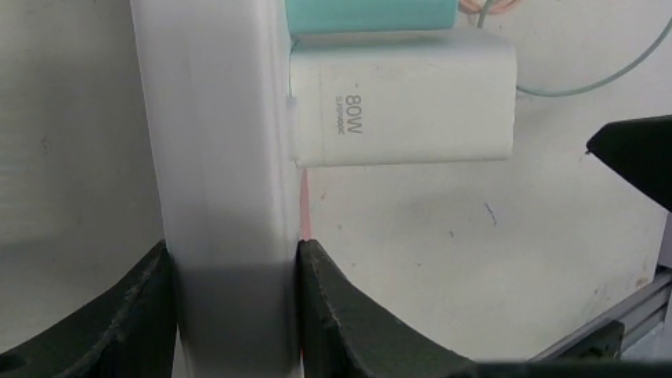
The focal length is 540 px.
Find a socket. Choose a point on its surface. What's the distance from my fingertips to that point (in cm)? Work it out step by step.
Where the fingertips would meet: pixel (241, 246), depth ≈ 14.8 cm
Socket: pixel (215, 97), depth ≈ 11.2 cm
Ahead = object depth − fingertip depth = 11.2 − 14.8 = -3.6 cm
Right of the fingertips ≈ -0.4 cm
Down from the fingertips ≈ -3.7 cm
Straight-line distance = √(ahead² + right² + down²) = √((-3.6)² + (-0.4)² + (-3.7)²) = 5.2 cm
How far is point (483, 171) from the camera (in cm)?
32.4
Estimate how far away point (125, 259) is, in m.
0.18
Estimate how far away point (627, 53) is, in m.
0.44
